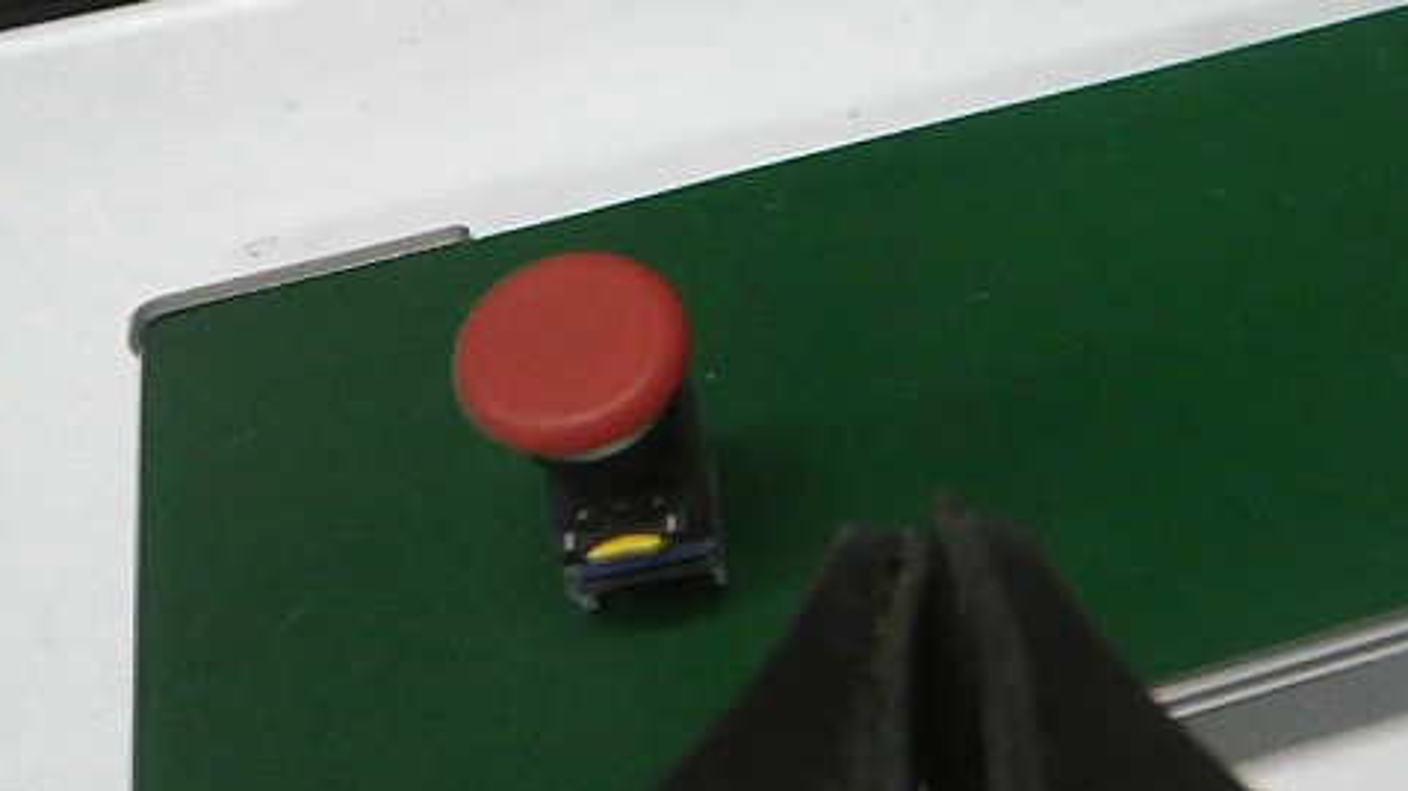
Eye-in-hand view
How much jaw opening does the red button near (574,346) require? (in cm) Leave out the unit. 3.7
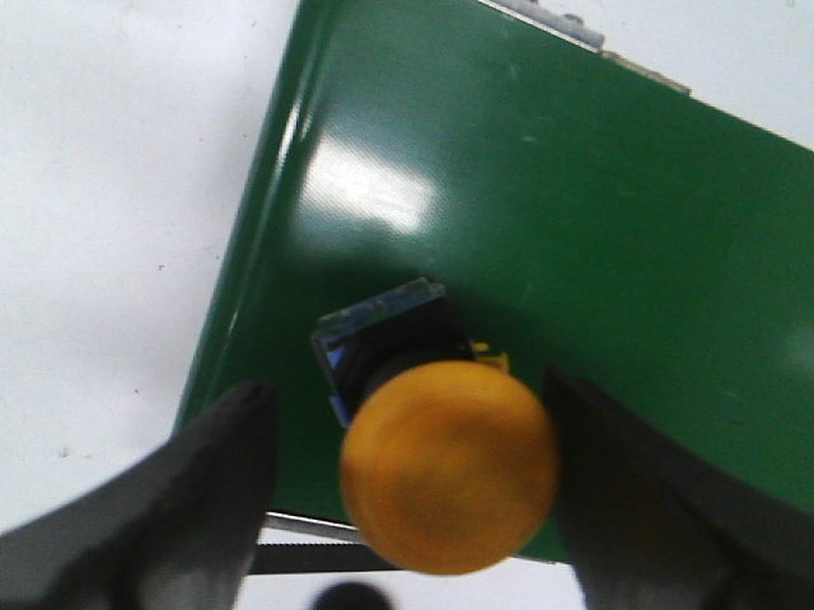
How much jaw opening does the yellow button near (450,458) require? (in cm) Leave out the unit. 4.0
